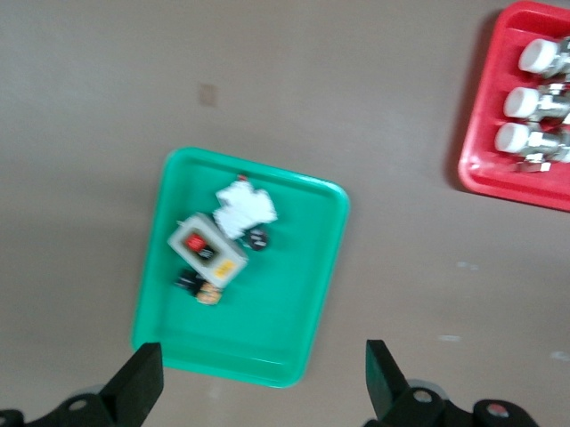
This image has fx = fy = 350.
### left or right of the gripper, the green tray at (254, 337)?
Left, as far as I can tell.

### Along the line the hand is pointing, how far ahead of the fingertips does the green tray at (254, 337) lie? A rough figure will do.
The green tray at (254, 337) is 37 centimeters ahead.

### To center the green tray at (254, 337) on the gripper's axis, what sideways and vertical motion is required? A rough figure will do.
The gripper should go 4 centimeters to the left and 16 centimeters down.

